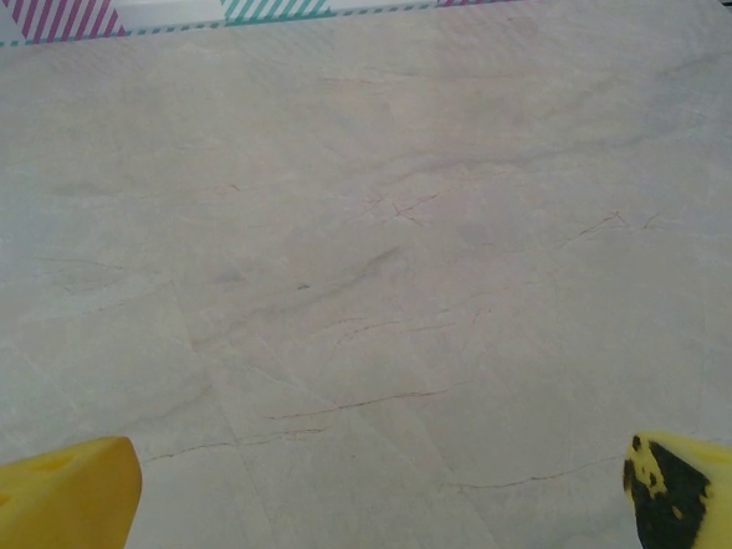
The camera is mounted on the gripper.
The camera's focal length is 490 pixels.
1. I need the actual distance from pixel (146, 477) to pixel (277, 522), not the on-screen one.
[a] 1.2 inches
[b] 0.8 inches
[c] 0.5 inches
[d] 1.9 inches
[d]
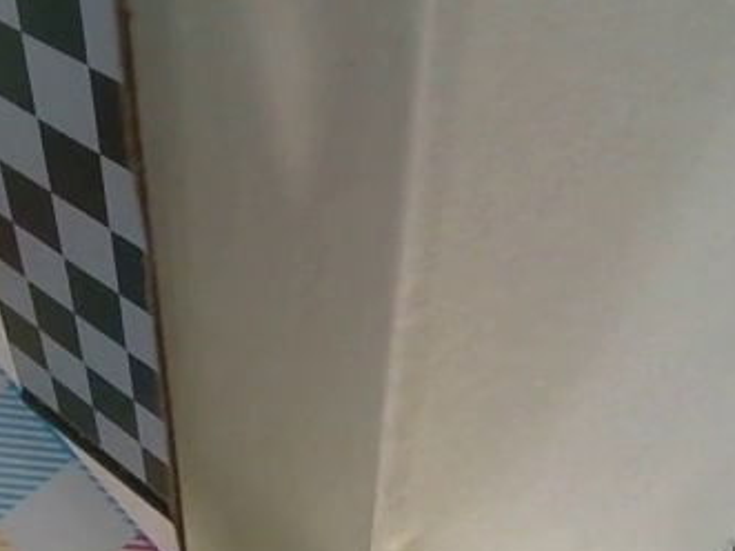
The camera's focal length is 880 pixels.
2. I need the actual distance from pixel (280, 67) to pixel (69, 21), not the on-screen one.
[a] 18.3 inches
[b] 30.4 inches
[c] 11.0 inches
[c]
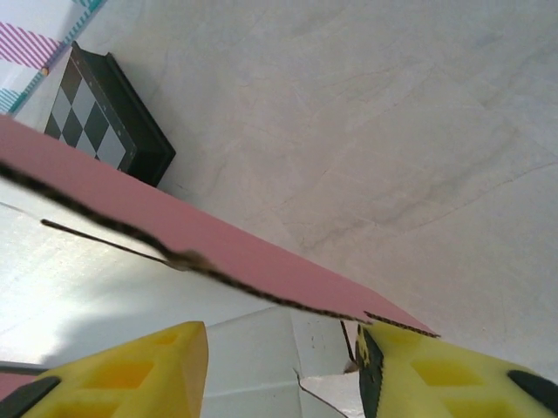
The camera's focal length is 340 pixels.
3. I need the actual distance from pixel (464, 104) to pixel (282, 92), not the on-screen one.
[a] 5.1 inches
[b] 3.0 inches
[a]
